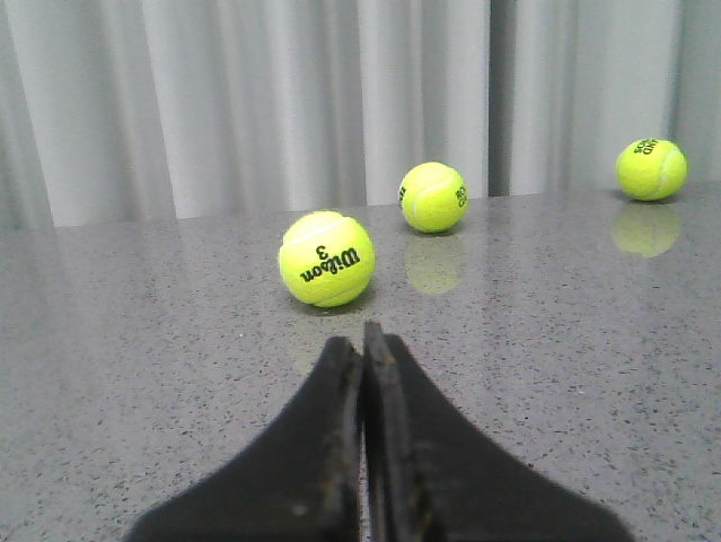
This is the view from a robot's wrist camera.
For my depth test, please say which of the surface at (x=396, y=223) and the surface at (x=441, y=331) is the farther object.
surface at (x=396, y=223)
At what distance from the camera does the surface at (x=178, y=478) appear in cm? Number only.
24.7
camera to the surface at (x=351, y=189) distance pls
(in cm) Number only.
68.9
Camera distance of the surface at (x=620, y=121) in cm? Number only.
65.4
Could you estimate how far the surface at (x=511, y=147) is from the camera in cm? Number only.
66.2
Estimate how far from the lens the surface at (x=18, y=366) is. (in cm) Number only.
35.1
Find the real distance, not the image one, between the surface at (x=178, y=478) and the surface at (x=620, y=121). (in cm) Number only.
62.2
